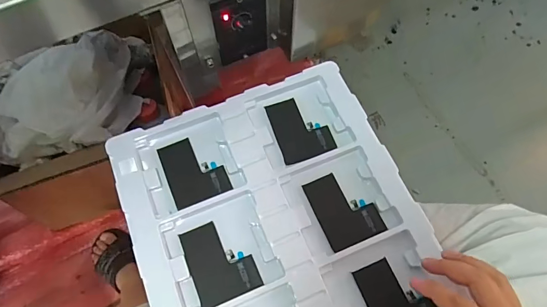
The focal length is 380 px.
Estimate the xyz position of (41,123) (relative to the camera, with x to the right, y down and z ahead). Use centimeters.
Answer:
(-41.9, -5.4, 68.2)

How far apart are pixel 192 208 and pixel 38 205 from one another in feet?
2.095

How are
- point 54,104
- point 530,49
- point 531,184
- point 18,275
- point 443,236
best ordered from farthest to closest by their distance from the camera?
point 530,49
point 531,184
point 18,275
point 54,104
point 443,236

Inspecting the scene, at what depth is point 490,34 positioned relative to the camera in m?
1.216

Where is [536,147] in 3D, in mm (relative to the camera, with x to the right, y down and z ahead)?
(770, -19, 1104)

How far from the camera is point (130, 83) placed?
31.27 inches

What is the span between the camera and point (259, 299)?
0.357m

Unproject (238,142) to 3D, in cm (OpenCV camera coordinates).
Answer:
(-3.8, -1.2, 41.2)

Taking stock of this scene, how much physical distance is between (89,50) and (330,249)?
0.584 m

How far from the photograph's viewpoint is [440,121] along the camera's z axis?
110.0cm

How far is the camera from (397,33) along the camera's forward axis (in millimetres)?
1199

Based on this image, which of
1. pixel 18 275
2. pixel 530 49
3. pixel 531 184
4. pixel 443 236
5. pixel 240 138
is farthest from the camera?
pixel 530 49

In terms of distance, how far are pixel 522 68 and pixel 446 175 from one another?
0.460 metres

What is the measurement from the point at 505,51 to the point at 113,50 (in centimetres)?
114.5

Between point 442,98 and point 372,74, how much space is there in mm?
222

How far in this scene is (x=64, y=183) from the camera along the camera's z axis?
33.31 inches

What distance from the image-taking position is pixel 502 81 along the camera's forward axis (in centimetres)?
116.1

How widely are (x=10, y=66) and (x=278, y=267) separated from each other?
673 mm

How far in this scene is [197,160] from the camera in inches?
16.26

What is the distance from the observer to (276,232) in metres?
0.374

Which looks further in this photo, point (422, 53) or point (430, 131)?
point (422, 53)

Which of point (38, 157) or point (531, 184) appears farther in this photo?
point (531, 184)

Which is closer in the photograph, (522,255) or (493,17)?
(522,255)
